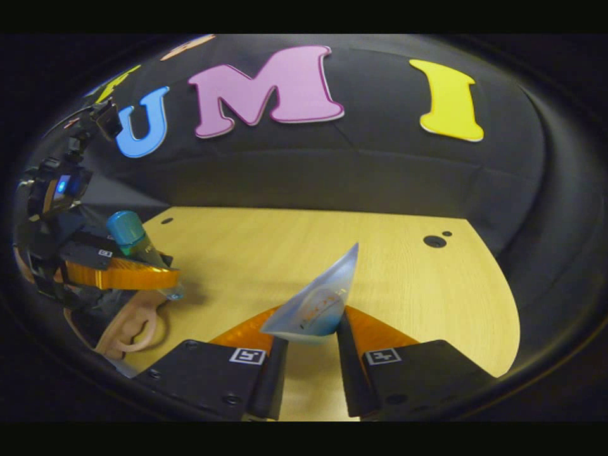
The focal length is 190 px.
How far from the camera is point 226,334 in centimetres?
8.9

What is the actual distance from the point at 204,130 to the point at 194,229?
1.112 feet

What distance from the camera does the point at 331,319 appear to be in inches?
4.43

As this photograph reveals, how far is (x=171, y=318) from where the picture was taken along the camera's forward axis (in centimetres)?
22.8

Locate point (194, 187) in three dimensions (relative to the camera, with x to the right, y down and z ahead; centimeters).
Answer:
(-38.6, -17.0, 58.0)

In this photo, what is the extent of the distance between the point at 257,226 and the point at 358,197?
282 mm

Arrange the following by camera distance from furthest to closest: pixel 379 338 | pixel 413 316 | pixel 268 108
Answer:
pixel 268 108 > pixel 413 316 > pixel 379 338

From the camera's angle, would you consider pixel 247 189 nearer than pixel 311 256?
No

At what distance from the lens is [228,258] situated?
37.8 cm

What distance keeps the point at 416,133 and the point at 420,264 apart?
13.00 inches

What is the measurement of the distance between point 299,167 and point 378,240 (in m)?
0.278

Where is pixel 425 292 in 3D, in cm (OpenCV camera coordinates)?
(20.1, 11.6, 25.0)

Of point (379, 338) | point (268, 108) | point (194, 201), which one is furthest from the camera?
point (194, 201)

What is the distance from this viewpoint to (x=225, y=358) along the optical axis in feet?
0.194

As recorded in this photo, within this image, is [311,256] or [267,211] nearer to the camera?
[311,256]

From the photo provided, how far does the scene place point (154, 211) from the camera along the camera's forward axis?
62.8cm

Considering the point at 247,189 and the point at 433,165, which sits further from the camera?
the point at 247,189

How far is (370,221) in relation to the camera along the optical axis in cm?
46.6

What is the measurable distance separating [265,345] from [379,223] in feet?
1.420

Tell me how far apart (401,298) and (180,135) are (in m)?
0.719

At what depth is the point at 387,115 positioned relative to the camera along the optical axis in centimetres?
31.0

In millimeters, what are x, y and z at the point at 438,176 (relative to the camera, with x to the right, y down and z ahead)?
(343, -162, 380)

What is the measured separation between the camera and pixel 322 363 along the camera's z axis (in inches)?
6.56
